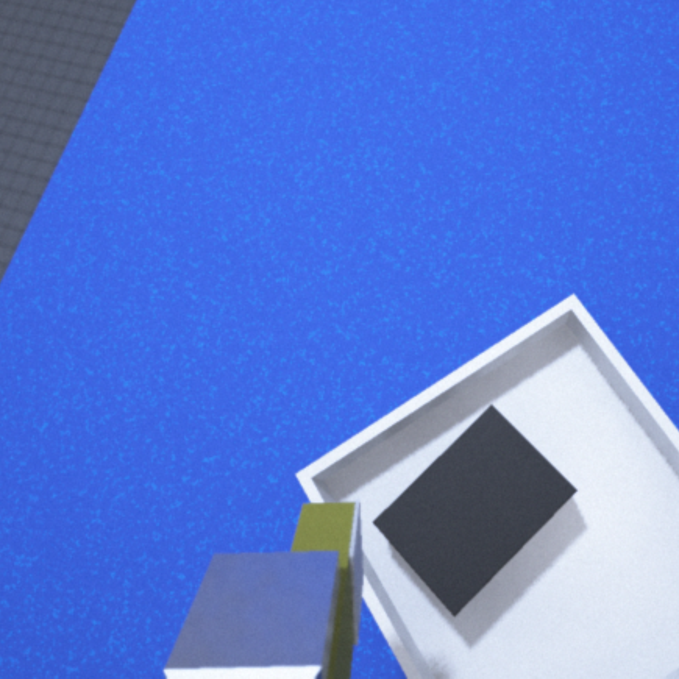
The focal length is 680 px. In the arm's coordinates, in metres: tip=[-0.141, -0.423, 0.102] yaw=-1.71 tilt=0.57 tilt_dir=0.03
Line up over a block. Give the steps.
Block: pixel (473, 509)
Going straight down, the gripper lands at: (551, 527)
Error right in the image ≈ -0.022 m
Error up in the image ≈ 0.006 m
Image right, in the arm's axes = (cos(yaw), sin(yaw)) = (cos(-1.71), sin(-1.71)) = (-0.139, -0.990)
Image up, in the arm's axes = (-sin(yaw), cos(yaw)) = (0.990, -0.139)
Move = error right × image right + error up × image up = -0.022 × (-0.139, -0.990) + 0.006 × (0.990, -0.139) = (0.009, 0.021) m
Goal = tip + move = (-0.141, -0.423) + (0.009, 0.021) = (-0.132, -0.402) m
Length of the move = √(0.009² + 0.021²) = 0.023 m
Lined up before moving (within 0.02 m)? 0.023 ≥ 0.02, so no
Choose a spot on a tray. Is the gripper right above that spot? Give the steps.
Tray: pixel (601, 559)
Going straight down, the gripper lands at: (551, 527)
Error right in the image ≈ 0.013 m
Error up in the image ≈ -0.009 m
Image right, in the arm's axes = (cos(yaw), sin(yaw)) = (cos(-1.71), sin(-1.71)) = (-0.139, -0.990)
Image up, in the arm's axes = (-sin(yaw), cos(yaw)) = (0.990, -0.139)
Move = error right × image right + error up × image up = 0.013 × (-0.139, -0.990) + (-0.009) × (0.990, -0.139) = (-0.011, -0.012) m
Goal = tip + move = (-0.141, -0.423) + (-0.011, -0.012) = (-0.152, -0.435) m
Length of the move = √((-0.011)² + (-0.012)²) = 0.016 m
Lined up (within 0.02 m)? 0.016 < 0.02, so yes
